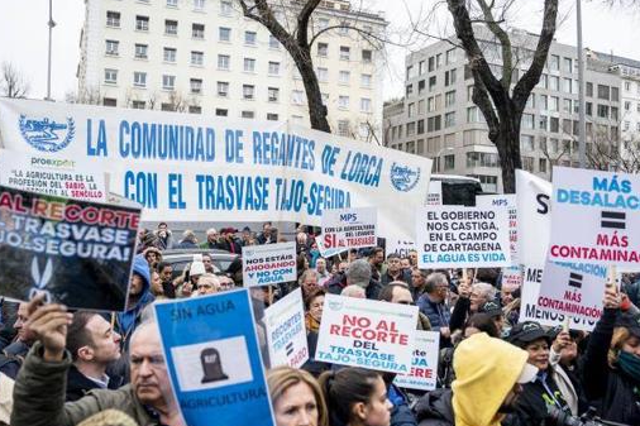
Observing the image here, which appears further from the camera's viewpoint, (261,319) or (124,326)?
(124,326)

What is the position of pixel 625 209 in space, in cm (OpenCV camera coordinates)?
(233, -3, 489)

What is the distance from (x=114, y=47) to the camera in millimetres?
61875

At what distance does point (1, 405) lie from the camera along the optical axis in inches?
101

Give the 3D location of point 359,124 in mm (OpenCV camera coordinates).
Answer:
(4161, -9223, 67175)

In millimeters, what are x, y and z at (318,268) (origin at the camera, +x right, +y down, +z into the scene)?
(-32, 949, 10921)

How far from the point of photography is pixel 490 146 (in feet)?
254

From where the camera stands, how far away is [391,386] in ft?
13.9

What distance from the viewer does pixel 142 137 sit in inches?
233

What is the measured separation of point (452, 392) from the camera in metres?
3.26

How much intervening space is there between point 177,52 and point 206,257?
5766 centimetres

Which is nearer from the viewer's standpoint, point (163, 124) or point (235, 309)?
point (235, 309)

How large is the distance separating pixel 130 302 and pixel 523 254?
368cm

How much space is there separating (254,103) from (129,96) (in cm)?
1300

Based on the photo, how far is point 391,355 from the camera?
4.18 metres

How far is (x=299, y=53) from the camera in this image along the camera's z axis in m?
13.7

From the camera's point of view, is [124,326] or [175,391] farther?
[124,326]

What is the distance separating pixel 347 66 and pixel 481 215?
6611 centimetres

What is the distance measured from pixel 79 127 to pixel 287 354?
2.99 metres

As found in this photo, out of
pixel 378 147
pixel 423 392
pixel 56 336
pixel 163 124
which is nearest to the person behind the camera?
pixel 56 336

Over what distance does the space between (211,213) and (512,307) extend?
3786mm

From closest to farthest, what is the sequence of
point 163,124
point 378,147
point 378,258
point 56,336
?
1. point 56,336
2. point 163,124
3. point 378,147
4. point 378,258

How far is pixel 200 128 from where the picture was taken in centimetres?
620
